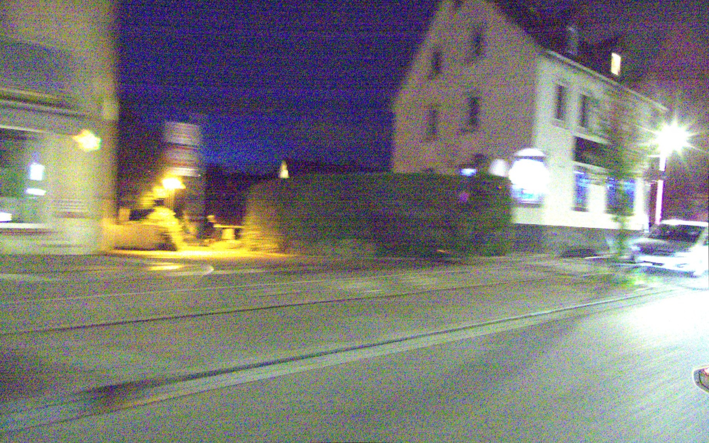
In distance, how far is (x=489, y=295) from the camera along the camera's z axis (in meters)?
6.79

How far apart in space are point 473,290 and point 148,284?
5.99 m

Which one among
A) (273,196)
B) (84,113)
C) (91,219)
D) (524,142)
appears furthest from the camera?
(273,196)

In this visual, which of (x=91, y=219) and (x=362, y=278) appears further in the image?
(x=91, y=219)

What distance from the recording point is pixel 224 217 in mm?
34463

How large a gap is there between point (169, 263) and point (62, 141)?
4236 millimetres

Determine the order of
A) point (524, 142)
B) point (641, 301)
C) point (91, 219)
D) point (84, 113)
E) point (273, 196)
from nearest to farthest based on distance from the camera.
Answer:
point (641, 301)
point (84, 113)
point (91, 219)
point (524, 142)
point (273, 196)

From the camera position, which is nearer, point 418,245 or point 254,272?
point 254,272

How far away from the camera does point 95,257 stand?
875 cm

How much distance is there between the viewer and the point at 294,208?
13950 mm

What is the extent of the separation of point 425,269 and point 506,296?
105 inches

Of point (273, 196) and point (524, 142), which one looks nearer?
point (524, 142)

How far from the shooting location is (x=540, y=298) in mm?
6824

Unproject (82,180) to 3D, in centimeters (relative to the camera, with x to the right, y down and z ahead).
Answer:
(-721, -111, 956)

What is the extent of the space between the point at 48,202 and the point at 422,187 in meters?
10.1

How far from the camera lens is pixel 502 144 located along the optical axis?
14.9m

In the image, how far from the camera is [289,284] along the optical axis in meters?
6.89

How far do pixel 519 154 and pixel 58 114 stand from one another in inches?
588

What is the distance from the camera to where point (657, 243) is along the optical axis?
36.5 feet

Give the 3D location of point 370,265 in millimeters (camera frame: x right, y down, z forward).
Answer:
(364, 1049, 9589)

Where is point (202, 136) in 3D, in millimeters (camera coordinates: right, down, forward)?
(-4556, -2492, 10716)

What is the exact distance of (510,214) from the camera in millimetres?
12966

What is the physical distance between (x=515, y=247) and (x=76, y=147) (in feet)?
48.7
